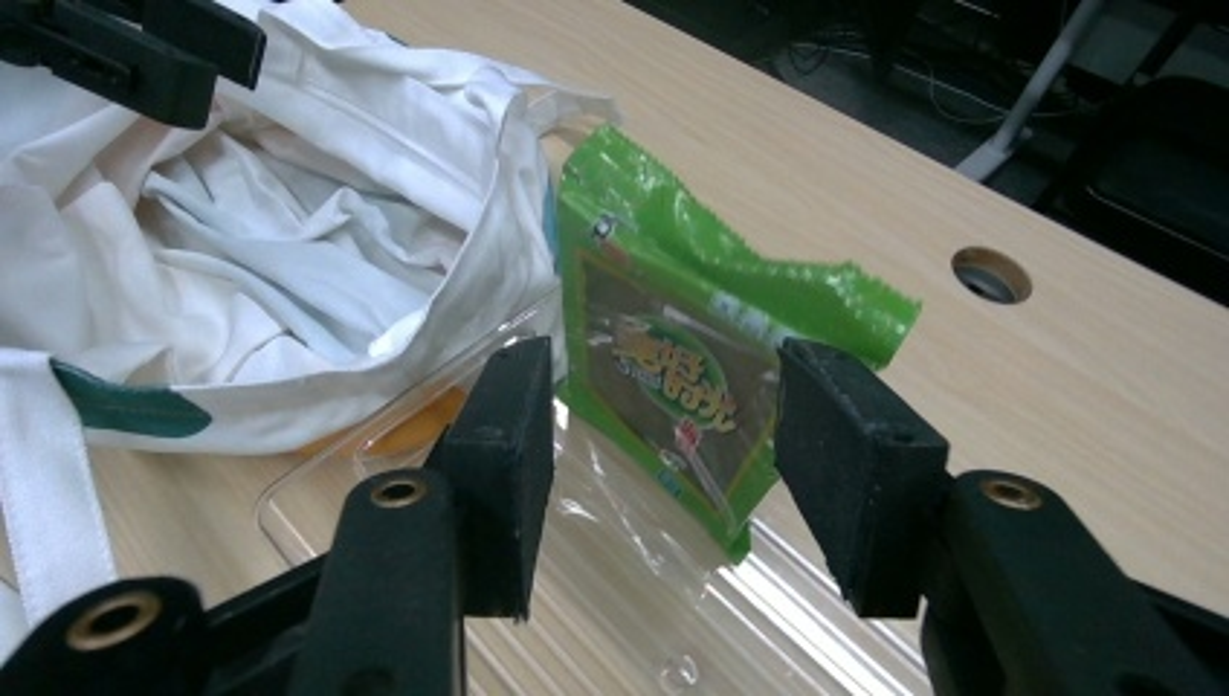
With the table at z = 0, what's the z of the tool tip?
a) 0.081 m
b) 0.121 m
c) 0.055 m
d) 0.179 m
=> d
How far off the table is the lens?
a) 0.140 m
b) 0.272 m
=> b
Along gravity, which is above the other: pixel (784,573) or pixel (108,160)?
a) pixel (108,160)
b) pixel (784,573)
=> a
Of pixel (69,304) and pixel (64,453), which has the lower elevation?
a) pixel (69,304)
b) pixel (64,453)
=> a
